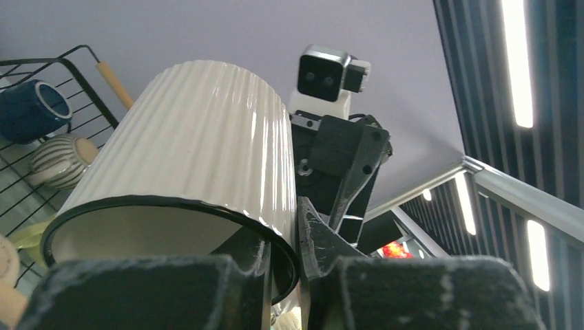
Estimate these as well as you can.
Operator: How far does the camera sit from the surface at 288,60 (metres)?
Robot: Depth: 0.710 metres.
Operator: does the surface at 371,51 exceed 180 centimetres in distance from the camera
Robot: No
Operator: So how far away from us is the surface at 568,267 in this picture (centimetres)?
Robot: The camera is 238.3 centimetres from the surface at 568,267.
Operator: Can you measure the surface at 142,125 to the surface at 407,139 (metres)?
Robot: Just about 0.835 metres.
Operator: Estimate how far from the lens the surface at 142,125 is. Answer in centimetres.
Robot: 10.4 centimetres.
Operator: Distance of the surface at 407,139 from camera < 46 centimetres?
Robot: No
